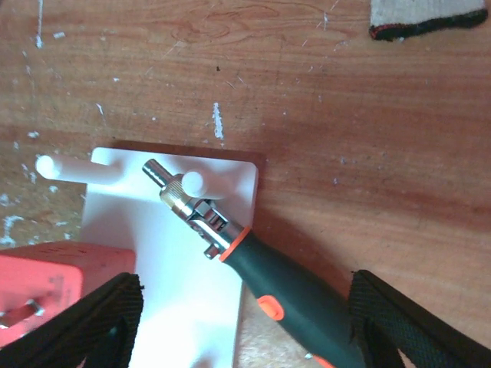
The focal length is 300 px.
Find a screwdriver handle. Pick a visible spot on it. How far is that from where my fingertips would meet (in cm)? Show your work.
Where the fingertips would meet: at (245, 285), depth ≈ 9.6 cm
Screwdriver handle: at (292, 295), depth ≈ 16.0 cm
Forward = object depth − fingertip depth = 16.0 − 9.6 = 6.4 cm
Right of the fingertips ≈ 2.6 cm
Down from the fingertips ≈ 2.8 cm
Total distance = √(forward² + right² + down²) = √(6.4² + 2.6² + 2.8²) = 7.5 cm
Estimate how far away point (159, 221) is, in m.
0.20
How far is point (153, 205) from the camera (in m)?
0.20
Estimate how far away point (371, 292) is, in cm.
7.8
